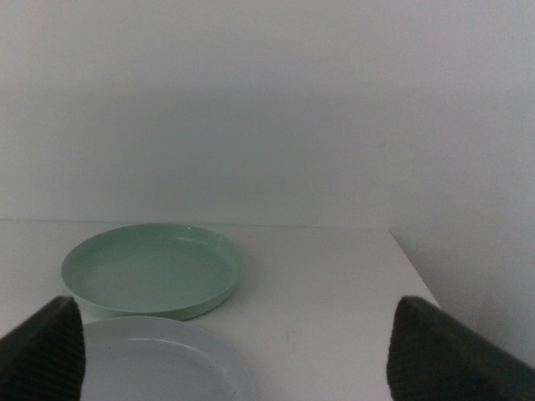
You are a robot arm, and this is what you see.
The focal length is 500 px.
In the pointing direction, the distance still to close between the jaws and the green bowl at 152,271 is 15.1 inches.
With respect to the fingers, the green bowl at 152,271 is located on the left.
